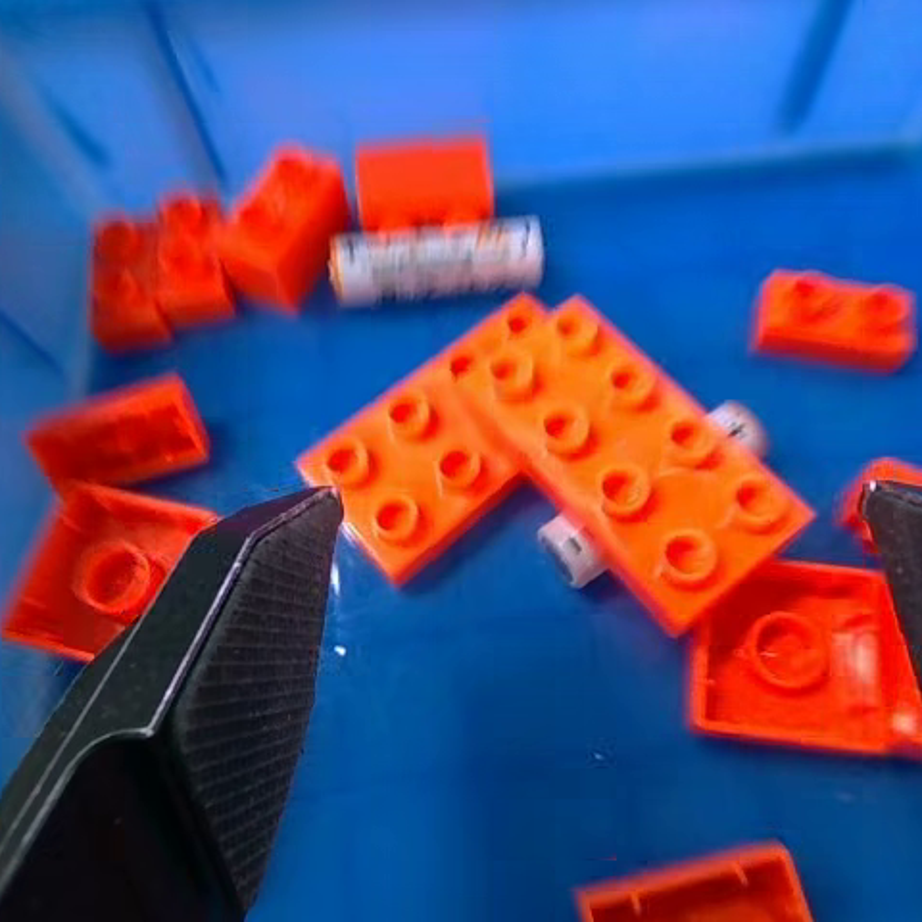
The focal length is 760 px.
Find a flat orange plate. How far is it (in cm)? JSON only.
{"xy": [600, 452], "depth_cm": 14.4}
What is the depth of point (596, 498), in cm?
13.9
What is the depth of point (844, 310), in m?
0.171
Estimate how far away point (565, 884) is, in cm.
12.8
